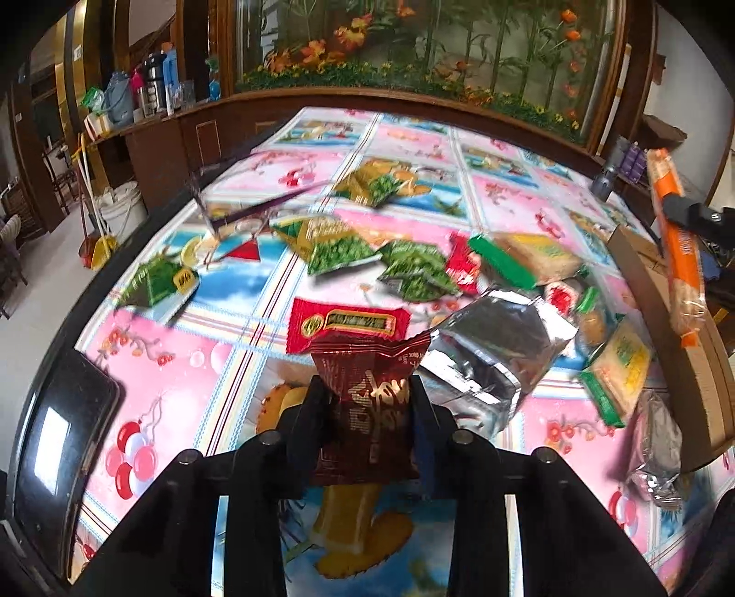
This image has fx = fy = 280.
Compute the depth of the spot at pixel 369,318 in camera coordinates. It's 14.8 cm away.
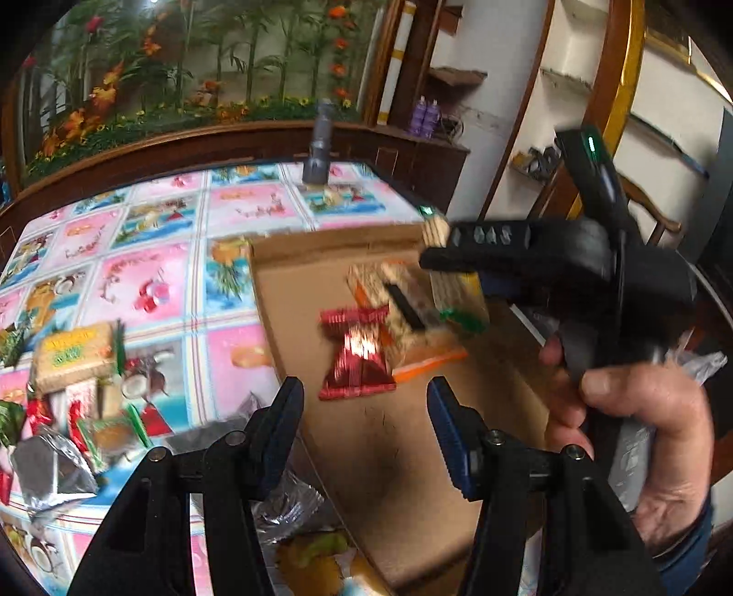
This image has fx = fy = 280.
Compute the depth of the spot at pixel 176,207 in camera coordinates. It's 33.8 cm away.
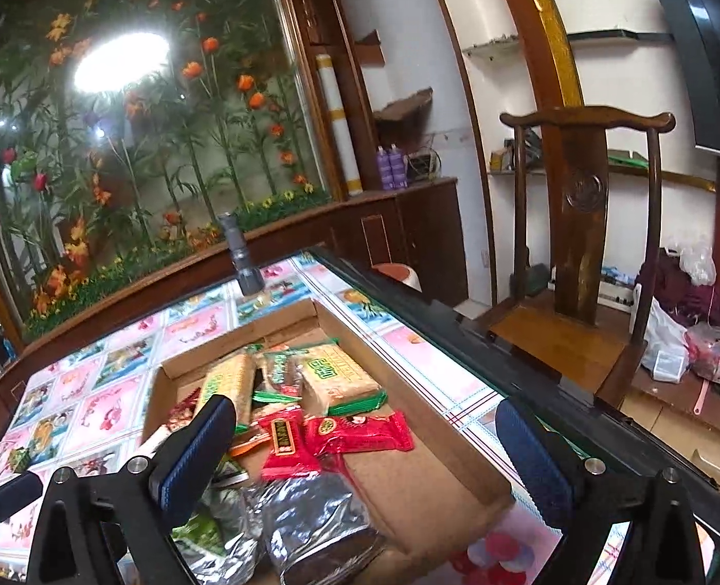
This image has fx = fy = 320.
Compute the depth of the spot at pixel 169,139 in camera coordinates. It's 107.9 cm away.
